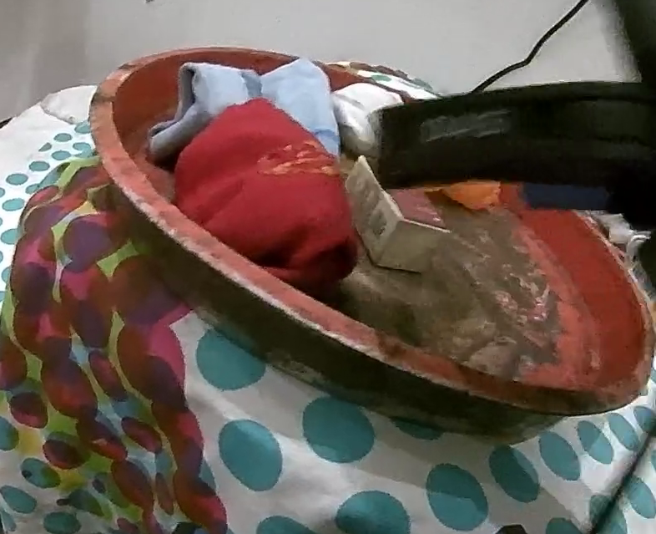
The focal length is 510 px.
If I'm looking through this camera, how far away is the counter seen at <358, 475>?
15.0 cm
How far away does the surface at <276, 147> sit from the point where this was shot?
19.4 cm
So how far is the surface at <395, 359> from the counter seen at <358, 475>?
4.3 cm
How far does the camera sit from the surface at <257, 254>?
17.1 cm
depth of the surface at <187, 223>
15.1 cm
